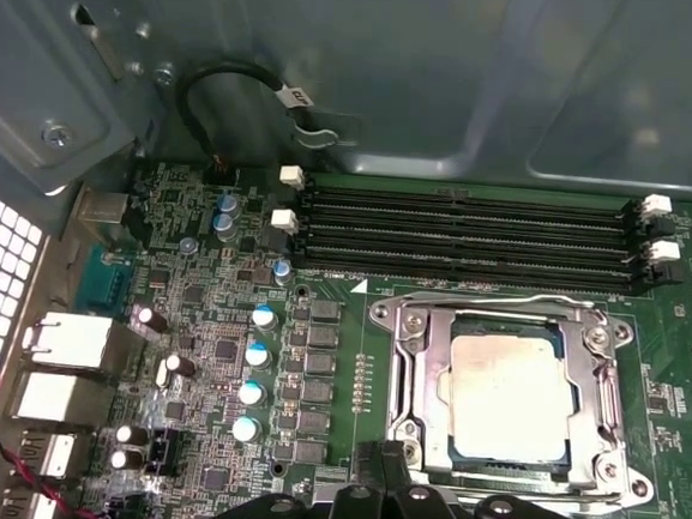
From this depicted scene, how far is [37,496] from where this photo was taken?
148 mm

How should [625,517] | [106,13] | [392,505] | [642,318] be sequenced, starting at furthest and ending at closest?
[642,318] > [625,517] > [106,13] > [392,505]

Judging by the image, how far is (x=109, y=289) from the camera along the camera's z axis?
184 mm

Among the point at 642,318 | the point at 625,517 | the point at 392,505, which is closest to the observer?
the point at 392,505

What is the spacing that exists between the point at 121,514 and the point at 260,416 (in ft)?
0.17

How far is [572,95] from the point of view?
0.16 meters

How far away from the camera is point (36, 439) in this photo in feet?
0.51

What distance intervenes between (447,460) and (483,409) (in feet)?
0.07

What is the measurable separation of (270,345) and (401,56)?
11.2cm

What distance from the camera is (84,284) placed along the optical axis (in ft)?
0.59

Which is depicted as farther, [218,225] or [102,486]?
[218,225]

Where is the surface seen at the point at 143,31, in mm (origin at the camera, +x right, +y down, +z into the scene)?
(-63, -71, 150)

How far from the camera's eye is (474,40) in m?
0.15

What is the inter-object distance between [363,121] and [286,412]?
114 millimetres

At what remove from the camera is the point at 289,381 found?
0.18 metres

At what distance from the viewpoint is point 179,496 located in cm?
16.1

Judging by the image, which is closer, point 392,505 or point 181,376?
point 392,505

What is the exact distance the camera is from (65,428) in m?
0.15

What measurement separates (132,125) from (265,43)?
0.05 m

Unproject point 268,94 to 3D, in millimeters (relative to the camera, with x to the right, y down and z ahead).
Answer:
(-28, -60, 174)

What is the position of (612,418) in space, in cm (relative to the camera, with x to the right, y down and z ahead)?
(9.5, 5.7, 16.5)

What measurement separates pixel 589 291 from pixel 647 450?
6.1cm

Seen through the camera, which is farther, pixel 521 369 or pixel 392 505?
pixel 521 369
